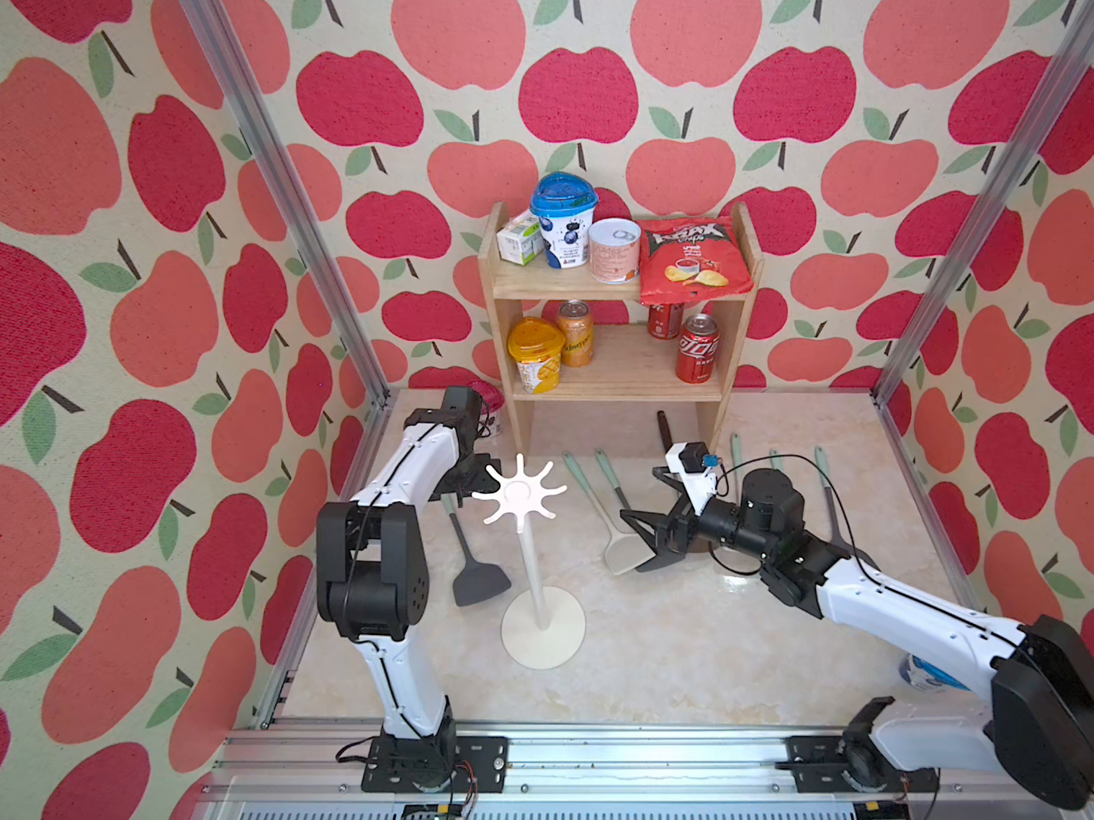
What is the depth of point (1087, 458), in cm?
73.5
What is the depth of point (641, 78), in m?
0.802
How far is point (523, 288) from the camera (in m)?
0.777
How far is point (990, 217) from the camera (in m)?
0.922
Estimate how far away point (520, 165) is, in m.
0.888
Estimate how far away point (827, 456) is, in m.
1.112
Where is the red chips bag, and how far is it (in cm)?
(680, 261), 76.0 cm
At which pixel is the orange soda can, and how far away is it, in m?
(575, 316), 0.903 m
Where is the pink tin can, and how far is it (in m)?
(613, 242), 0.745 m
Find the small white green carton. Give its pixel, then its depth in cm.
(521, 241), 78.4 cm
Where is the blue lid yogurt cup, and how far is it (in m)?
(565, 203), 0.751 m
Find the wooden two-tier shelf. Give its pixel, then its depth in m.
(629, 363), 0.988 m
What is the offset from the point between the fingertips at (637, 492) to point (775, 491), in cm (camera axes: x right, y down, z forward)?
14.9, -1.6, -15.3
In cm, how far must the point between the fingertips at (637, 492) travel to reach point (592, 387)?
26.1
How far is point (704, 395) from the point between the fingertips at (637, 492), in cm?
26.5
